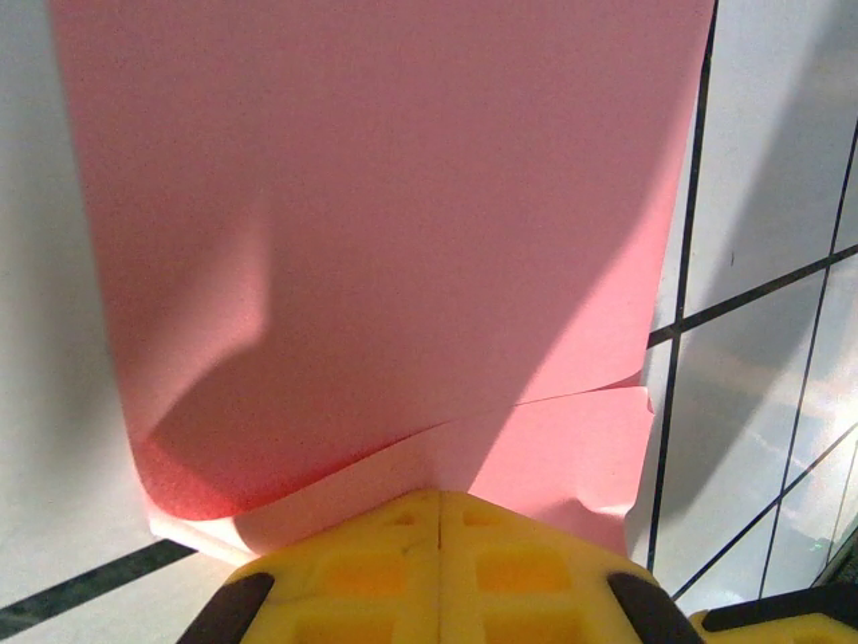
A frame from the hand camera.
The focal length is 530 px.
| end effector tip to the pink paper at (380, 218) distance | 2.1 inches. |
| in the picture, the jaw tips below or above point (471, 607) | Above. |
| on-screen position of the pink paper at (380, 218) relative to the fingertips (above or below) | Above. |
